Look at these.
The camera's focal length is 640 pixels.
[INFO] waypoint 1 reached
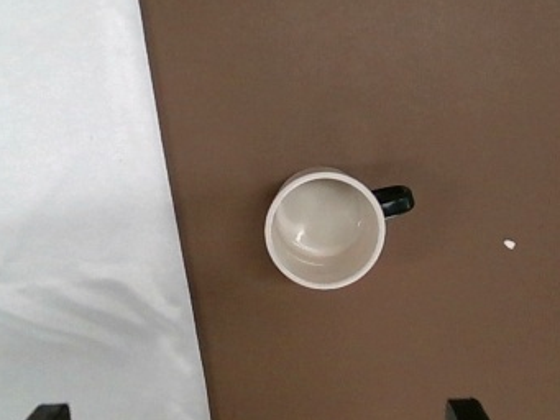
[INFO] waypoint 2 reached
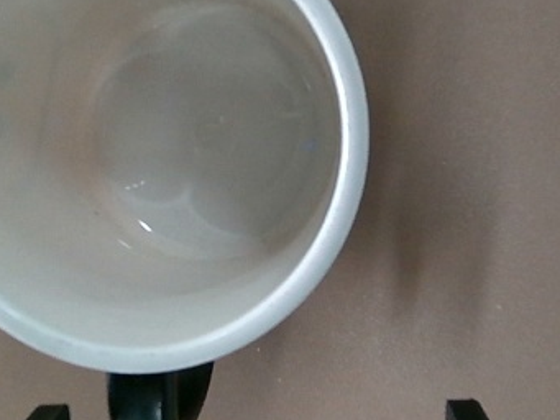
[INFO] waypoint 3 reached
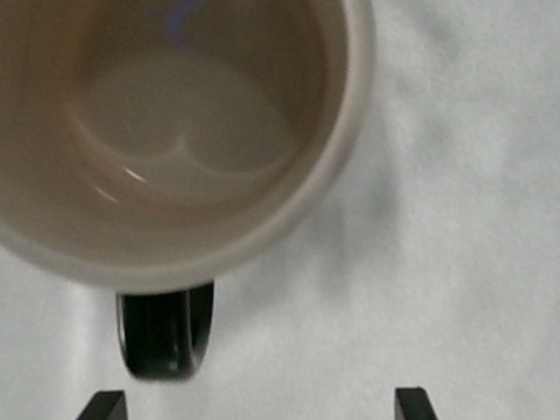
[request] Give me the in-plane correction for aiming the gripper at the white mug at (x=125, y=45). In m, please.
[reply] left by 0.044 / up by 0.097
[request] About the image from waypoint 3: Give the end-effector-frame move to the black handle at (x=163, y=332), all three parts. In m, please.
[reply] left by 0.024 / up by 0.022 / back by 0.001
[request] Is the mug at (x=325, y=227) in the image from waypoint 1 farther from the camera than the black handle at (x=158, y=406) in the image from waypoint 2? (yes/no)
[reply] Yes
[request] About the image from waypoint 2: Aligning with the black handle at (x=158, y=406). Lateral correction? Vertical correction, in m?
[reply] left by 0.021 / up by 0.014
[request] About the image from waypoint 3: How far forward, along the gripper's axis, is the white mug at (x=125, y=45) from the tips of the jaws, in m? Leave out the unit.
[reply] 0.046
